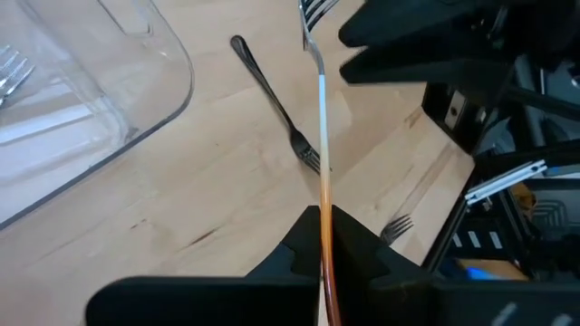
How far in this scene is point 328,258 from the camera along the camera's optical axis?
3.34 inches

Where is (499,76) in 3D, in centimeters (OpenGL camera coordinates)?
(9.8, 4.3, -13.8)

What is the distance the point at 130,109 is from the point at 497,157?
0.663m

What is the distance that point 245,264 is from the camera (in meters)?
0.262

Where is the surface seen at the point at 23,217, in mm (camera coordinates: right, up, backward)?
(-166, -32, -179)

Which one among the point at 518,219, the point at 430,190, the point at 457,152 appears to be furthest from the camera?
the point at 518,219

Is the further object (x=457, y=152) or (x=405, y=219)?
(x=457, y=152)

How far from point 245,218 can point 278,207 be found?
3.9 centimetres

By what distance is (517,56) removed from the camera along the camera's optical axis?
5.88 inches

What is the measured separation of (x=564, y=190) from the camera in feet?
3.554

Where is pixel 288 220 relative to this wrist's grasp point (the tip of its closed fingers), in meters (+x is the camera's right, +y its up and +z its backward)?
(-0.014, -0.036, -0.191)

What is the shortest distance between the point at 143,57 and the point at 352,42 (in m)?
0.199

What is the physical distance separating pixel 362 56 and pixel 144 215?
0.189 m

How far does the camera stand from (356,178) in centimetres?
37.8

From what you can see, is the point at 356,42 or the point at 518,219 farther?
the point at 518,219

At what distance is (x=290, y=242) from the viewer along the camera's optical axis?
0.243ft

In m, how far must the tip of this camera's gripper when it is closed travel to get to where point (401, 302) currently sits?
0.065

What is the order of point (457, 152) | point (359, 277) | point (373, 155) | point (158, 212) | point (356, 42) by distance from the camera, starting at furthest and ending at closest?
point (457, 152) → point (373, 155) → point (158, 212) → point (356, 42) → point (359, 277)

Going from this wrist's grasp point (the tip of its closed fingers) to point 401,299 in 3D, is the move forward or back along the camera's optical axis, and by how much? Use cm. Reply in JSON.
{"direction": "back", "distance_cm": 6.4}

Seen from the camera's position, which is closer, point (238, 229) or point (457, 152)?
point (238, 229)

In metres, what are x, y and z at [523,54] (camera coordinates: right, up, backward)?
(0.119, 0.058, -0.150)

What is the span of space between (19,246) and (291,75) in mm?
280

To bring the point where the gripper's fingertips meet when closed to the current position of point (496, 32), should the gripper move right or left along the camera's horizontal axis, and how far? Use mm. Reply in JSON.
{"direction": "right", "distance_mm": 91}

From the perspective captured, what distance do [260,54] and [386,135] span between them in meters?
0.225

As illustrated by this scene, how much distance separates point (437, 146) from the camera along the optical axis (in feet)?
1.749

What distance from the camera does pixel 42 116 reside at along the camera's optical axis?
0.637 feet

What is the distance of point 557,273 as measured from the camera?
630 millimetres
